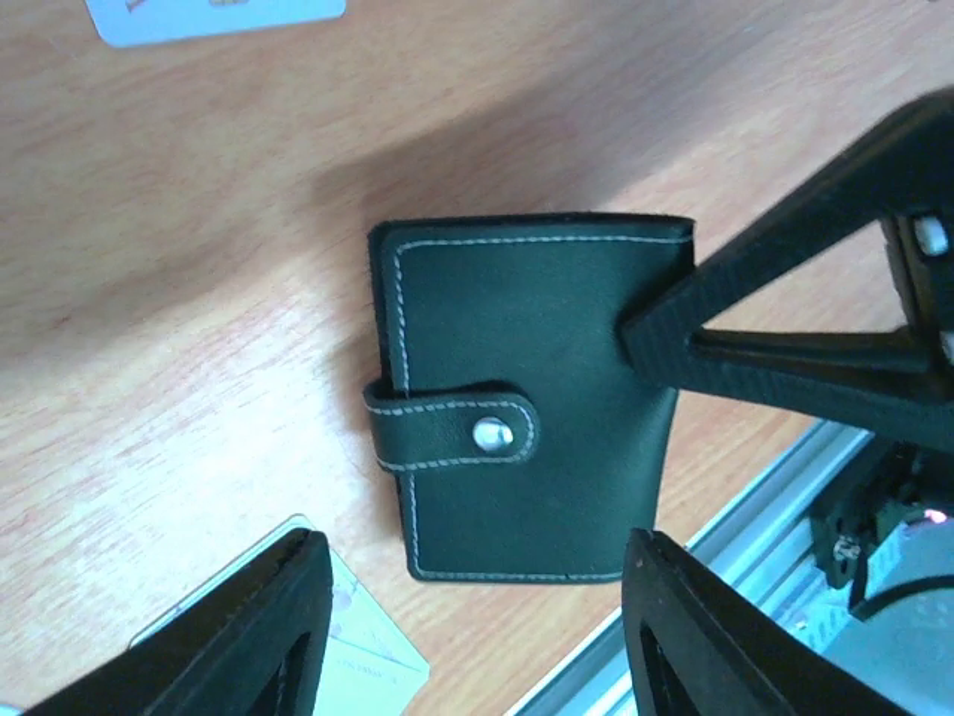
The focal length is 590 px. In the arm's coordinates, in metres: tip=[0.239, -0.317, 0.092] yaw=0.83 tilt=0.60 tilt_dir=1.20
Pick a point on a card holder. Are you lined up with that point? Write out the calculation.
Card holder: pixel (522, 436)
Where the gripper would land if it went straight down: (321, 415)
Offset right in the picture ≈ 0.041 m
Offset up in the picture ≈ -0.002 m
Picture right, in the arm's axes = (cos(yaw), sin(yaw)) = (cos(0.83), sin(0.83)) = (0.675, 0.738)
Picture up, in the arm's axes = (-sin(yaw), cos(yaw)) = (-0.738, 0.675)
Move = offset right × picture right + offset up × picture up = 0.041 × (0.675, 0.738) + (-0.002) × (-0.738, 0.675) = (0.029, 0.029) m
New position = tip + move = (0.239, -0.317) + (0.029, 0.029) = (0.268, -0.288) m
Length of the move = √(0.029² + 0.029²) = 0.041 m
Lined up (within 0.02 m)? 0.041 ≥ 0.02, so no
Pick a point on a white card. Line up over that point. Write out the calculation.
White card: pixel (127, 23)
Where the gripper would land if it went straight down: (321, 415)
Offset right in the picture ≈ -0.037 m
Offset up in the picture ≈ 0.092 m
Picture right, in the arm's axes = (cos(yaw), sin(yaw)) = (cos(0.83), sin(0.83)) = (0.675, 0.738)
Picture up, in the arm's axes = (-sin(yaw), cos(yaw)) = (-0.738, 0.675)
Move = offset right × picture right + offset up × picture up = -0.037 × (0.675, 0.738) + 0.092 × (-0.738, 0.675) = (-0.093, 0.035) m
New position = tip + move = (0.239, -0.317) + (-0.093, 0.035) = (0.146, -0.282) m
Length of the move = √((-0.093)² + 0.035²) = 0.099 m
Lined up to begin with (within 0.02 m)? 0.099 ≥ 0.02, so no
